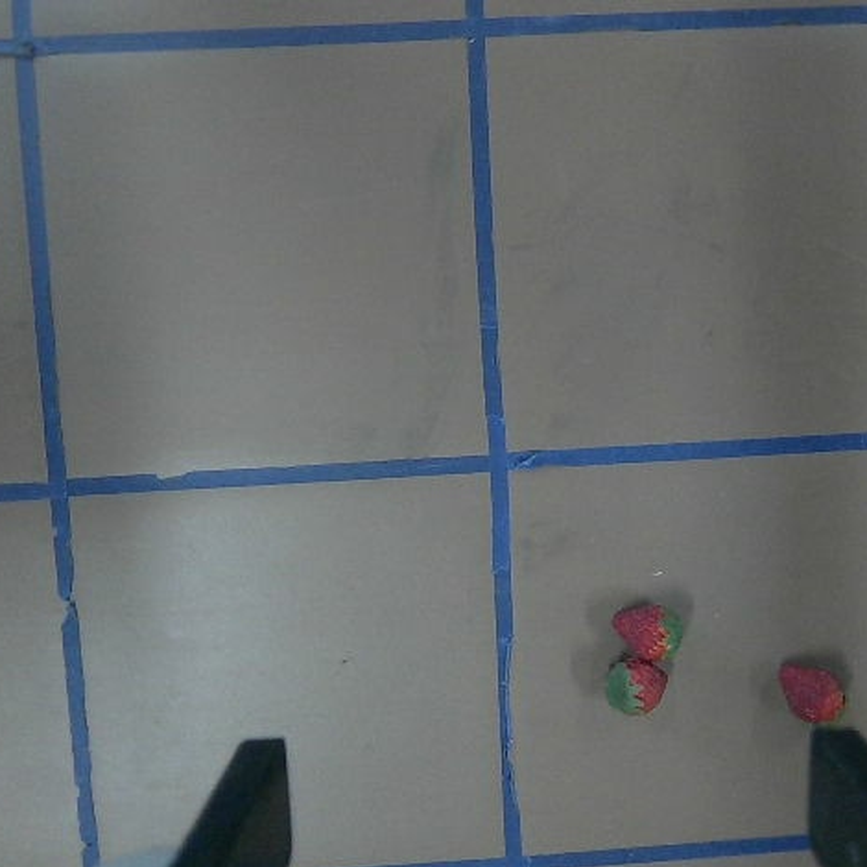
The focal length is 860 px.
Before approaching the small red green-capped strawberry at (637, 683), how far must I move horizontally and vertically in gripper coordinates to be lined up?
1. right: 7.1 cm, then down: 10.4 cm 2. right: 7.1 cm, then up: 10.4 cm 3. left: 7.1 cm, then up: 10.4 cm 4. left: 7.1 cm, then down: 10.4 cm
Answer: 1
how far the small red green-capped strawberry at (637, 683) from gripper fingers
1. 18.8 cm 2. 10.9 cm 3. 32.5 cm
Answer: 3
